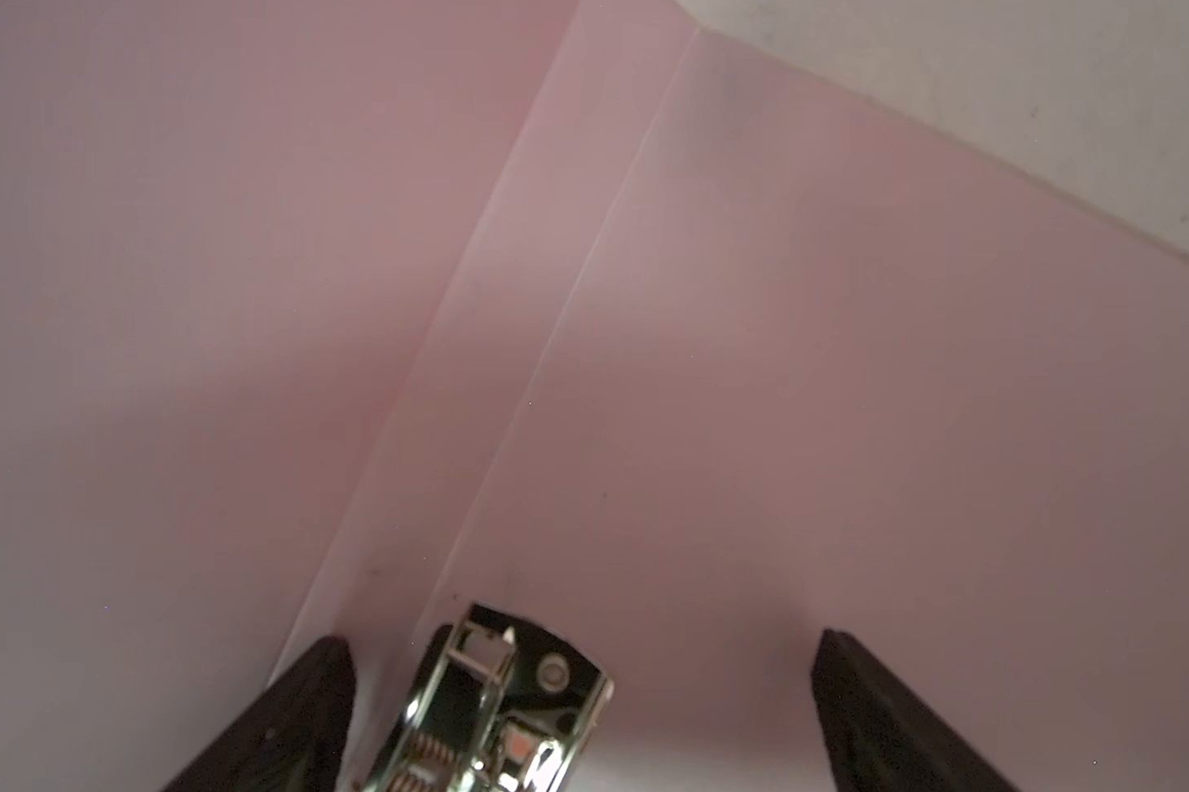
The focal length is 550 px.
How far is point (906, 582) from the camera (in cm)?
9.8
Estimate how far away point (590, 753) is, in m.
0.098
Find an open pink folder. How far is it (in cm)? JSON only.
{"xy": [882, 373], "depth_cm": 9.7}
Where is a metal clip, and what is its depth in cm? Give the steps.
Pixel: (493, 738)
Edges: (400, 713), (558, 790)
Size in the image = √((558 − 400)² + (790 − 713)²) = 176 px
Real size ≈ 3.0 cm
Distance from the camera = focal length × real size ÷ size in the image = 550 × 3.0 ÷ 176 = 9.4 cm
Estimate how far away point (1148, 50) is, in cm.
9.6
